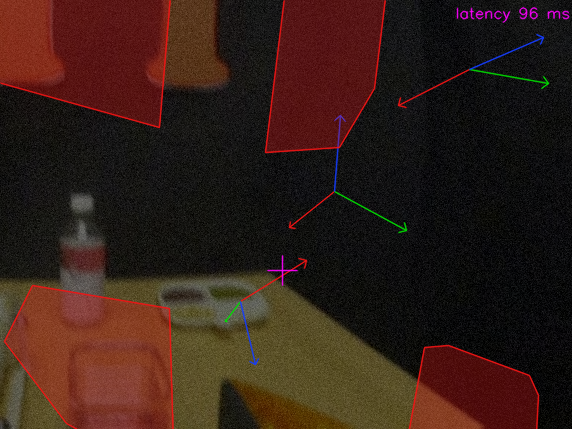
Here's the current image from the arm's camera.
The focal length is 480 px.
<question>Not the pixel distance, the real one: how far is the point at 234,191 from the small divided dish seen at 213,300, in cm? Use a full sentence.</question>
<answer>The distance of the point at 234,191 from the small divided dish seen at 213,300 is about 29.0 centimeters.</answer>
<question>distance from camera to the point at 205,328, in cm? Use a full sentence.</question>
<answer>From where the picture was taken, the point at 205,328 is about 61.7 centimeters away.</answer>
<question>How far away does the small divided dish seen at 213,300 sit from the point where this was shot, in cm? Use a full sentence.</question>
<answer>The picture puts the small divided dish seen at 213,300 at a depth of 68.0 centimeters.</answer>
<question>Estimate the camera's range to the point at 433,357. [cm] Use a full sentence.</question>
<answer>The point at 433,357 has a depth from the camera of 99.7 centimeters.</answer>
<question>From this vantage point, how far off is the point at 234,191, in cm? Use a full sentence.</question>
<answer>The point at 234,191 is at a depth of 89.9 centimeters.</answer>
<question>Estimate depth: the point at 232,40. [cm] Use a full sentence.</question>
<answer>Along the camera's viewing axis, the point at 232,40 is 84.2 centimeters out.</answer>
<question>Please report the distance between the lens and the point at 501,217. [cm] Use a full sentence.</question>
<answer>The depth at the point at 501,217 is 89.0 centimeters.</answer>
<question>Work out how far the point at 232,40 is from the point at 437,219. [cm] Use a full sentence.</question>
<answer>The distance separating the point at 232,40 and the point at 437,219 is roughly 56.8 centimeters.</answer>
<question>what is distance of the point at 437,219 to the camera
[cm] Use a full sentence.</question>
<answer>From where the picture was taken, the point at 437,219 is about 98.3 centimeters away.</answer>
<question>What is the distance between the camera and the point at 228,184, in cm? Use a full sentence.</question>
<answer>Measured from the camera, the point at 228,184 is 89.2 centimeters away.</answer>
